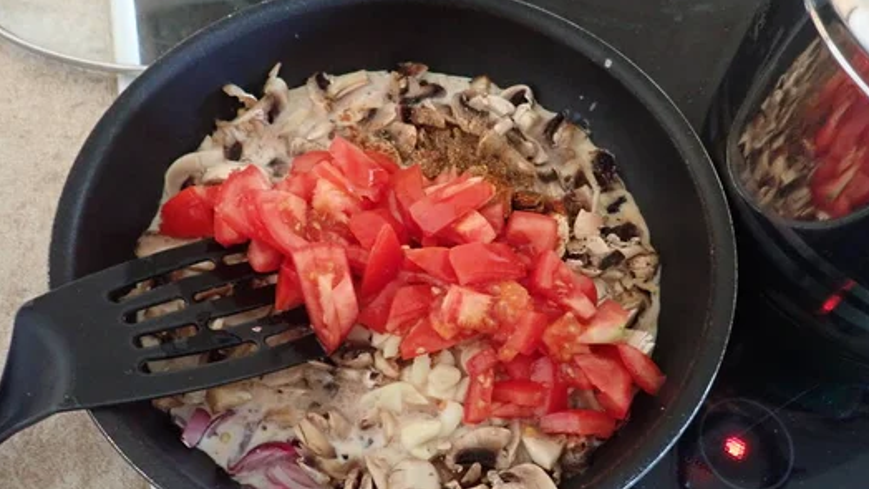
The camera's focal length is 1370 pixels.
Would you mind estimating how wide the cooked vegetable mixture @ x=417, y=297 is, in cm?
21.8 cm
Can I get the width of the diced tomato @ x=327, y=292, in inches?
0.8 in
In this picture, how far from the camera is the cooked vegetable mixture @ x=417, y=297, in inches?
23.2 in
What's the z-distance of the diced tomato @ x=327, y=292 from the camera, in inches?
22.7 in
